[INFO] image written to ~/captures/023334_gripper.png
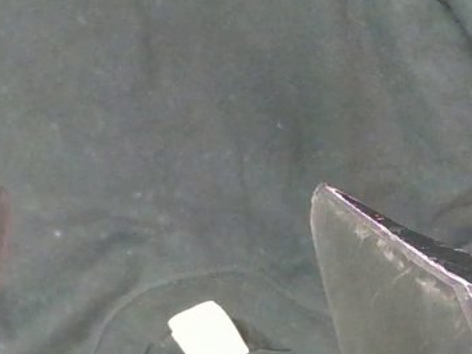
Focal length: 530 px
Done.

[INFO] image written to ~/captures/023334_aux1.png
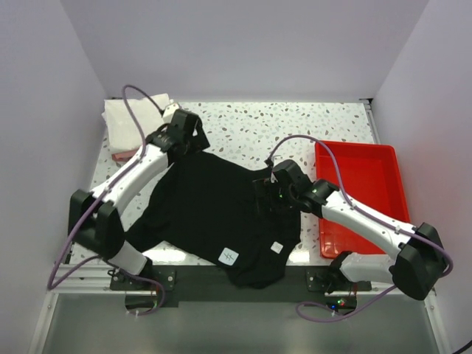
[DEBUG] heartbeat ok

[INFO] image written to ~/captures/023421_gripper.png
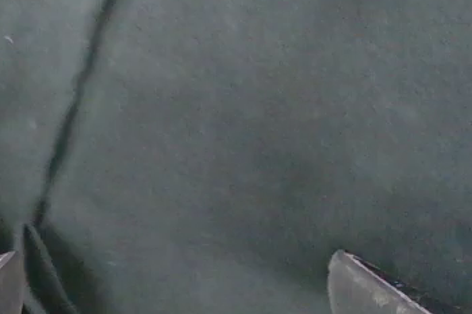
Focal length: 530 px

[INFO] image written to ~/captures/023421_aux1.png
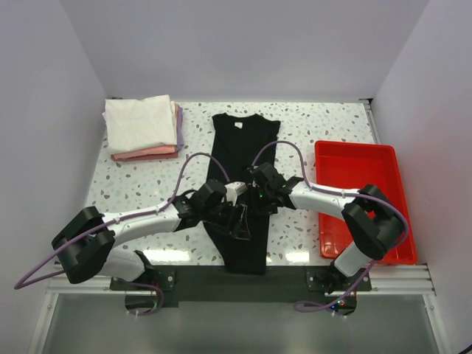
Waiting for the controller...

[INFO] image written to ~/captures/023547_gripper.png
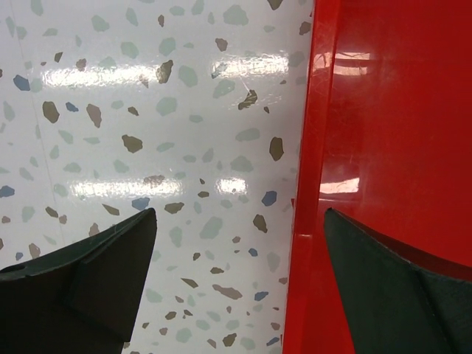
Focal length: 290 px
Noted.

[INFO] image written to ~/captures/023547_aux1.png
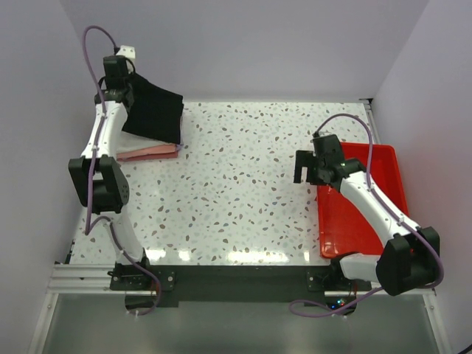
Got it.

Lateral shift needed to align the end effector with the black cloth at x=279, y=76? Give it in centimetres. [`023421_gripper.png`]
right by 2.6 cm
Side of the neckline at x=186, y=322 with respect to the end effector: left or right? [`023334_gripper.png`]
right
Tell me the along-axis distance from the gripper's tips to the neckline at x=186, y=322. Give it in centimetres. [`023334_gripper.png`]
approximately 1.9 cm
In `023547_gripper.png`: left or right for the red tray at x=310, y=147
right
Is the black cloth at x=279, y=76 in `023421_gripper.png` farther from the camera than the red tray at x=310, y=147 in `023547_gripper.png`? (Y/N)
N
